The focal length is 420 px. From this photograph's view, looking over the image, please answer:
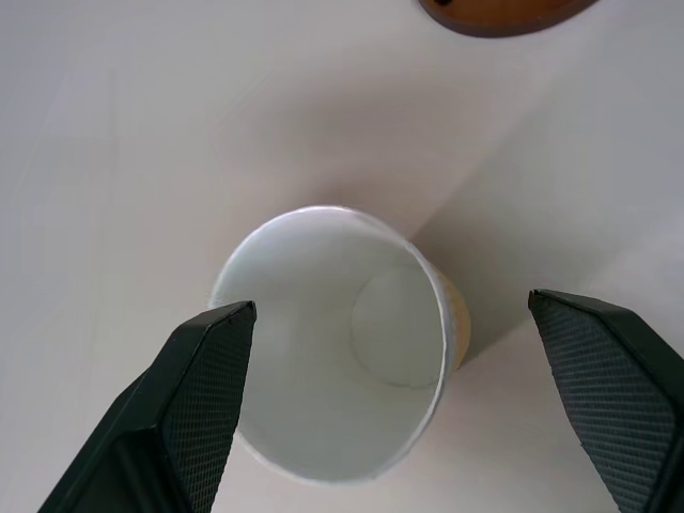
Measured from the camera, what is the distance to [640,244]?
15.7 cm

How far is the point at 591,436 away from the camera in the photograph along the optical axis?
79 millimetres

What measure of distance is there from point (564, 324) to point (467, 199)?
0.335ft

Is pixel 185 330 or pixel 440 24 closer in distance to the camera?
pixel 185 330

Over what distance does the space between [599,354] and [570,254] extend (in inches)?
3.99

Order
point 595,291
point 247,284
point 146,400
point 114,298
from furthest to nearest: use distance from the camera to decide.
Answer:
point 114,298 → point 595,291 → point 247,284 → point 146,400

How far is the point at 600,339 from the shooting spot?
0.075 metres

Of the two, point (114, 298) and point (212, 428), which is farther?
point (114, 298)

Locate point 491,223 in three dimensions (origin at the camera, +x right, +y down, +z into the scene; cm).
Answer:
(6.3, -1.5, 17.7)

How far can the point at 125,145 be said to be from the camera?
279 mm

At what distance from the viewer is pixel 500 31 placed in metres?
0.175

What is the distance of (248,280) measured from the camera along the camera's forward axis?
126 mm

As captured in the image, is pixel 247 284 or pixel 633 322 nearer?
pixel 633 322

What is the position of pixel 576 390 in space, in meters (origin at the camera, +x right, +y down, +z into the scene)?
(0.047, 0.026, 0.084)

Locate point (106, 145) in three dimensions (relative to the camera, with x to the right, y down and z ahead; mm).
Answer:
(-162, -78, 288)

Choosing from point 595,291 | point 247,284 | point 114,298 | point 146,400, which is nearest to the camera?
point 146,400

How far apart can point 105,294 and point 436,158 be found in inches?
9.24

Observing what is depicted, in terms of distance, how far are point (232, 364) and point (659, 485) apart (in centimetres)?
7.5

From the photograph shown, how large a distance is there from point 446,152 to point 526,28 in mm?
58

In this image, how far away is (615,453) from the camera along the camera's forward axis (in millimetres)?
72

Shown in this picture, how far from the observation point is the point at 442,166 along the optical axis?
0.186m

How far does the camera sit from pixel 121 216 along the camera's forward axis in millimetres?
279
